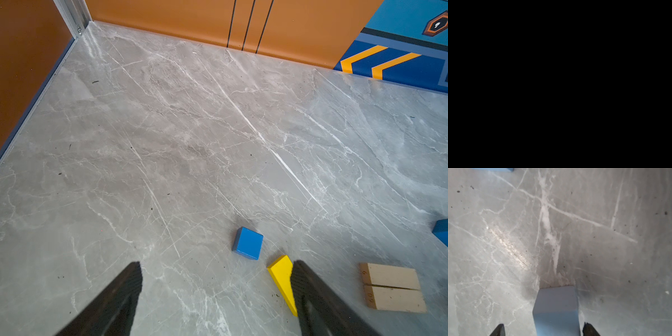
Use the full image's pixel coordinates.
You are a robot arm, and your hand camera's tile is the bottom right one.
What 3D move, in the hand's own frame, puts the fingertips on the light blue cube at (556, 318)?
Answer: right: 0.009 metres / up: 0.011 metres / forward: 0.000 metres
